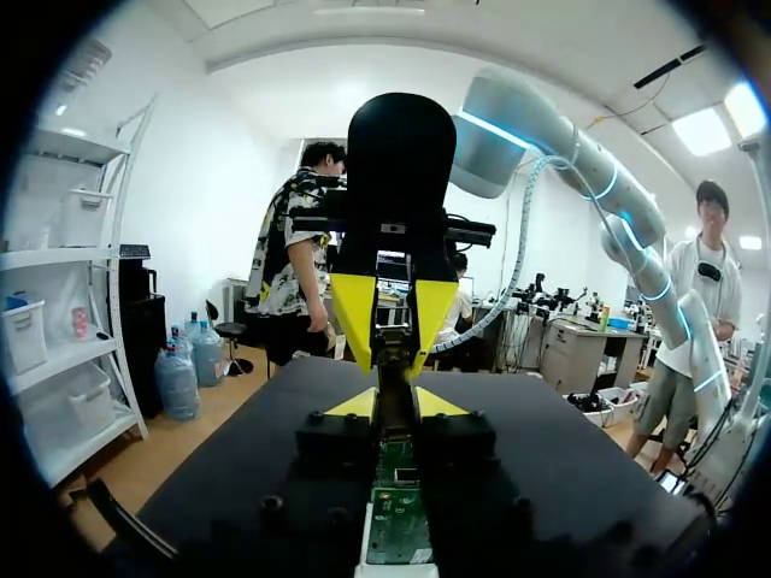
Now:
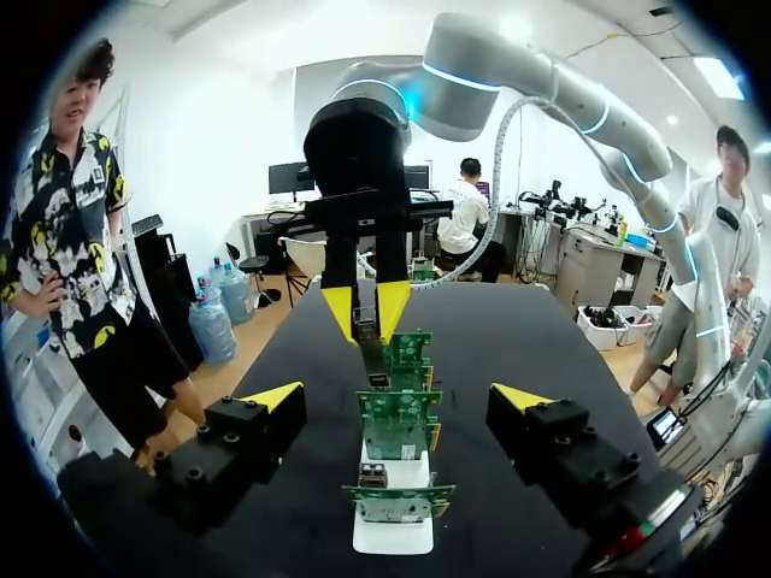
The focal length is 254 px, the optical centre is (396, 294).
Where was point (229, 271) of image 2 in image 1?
[204, 330]
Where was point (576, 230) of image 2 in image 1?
[559, 321]
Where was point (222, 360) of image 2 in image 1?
[181, 418]
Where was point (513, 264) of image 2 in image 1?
[493, 359]
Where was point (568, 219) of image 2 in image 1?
[550, 311]
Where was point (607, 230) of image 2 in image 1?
[588, 318]
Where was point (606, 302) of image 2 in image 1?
[590, 388]
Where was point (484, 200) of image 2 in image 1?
[469, 295]
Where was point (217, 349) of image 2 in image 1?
[178, 405]
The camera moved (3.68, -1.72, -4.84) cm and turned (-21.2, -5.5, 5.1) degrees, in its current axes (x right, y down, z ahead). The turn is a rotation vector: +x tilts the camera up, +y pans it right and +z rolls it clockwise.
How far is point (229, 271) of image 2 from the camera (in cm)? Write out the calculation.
In image 1: (204, 330)
Lens distortion: too large to triangulate
Depth ~ 169.9 cm
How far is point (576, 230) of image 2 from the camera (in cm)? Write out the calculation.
In image 1: (559, 321)
Lens distortion: too large to triangulate
Depth ~ 167.4 cm
